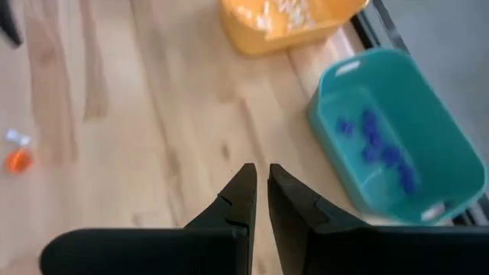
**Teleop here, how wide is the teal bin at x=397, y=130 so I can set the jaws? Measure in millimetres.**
Best guess: 205mm.

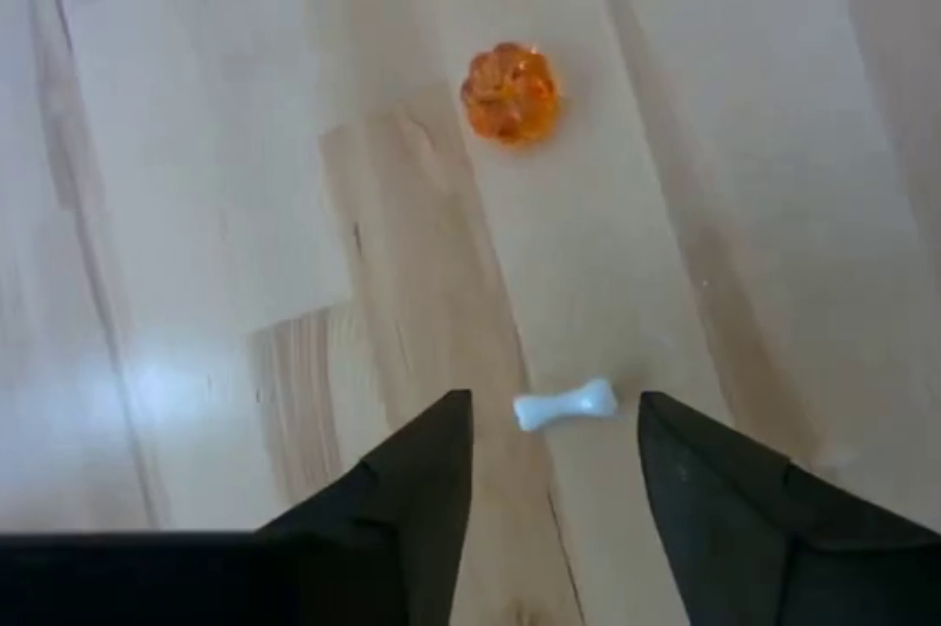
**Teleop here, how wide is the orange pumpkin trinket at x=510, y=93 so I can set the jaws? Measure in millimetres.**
Best guess: 24mm.

